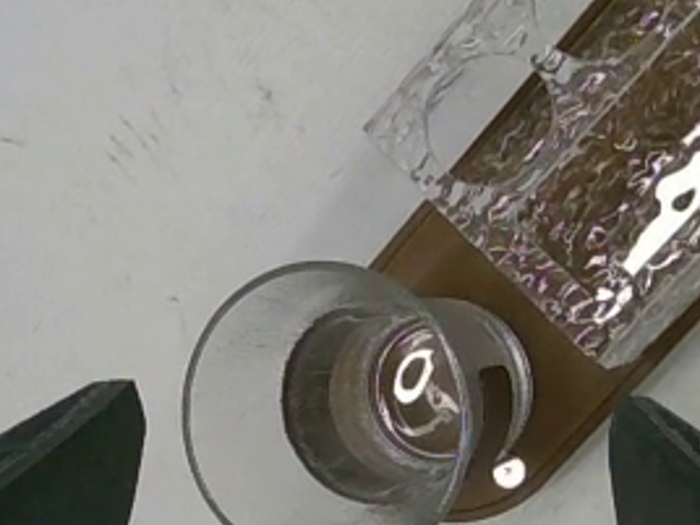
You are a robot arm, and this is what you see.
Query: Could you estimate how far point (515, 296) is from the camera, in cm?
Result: 36.0
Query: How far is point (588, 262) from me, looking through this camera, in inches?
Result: 10.7
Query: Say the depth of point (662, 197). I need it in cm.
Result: 26.7
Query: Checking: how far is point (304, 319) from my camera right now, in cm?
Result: 30.8
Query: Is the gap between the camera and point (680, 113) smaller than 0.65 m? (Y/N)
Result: Y
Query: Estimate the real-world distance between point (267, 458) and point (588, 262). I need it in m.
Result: 0.110
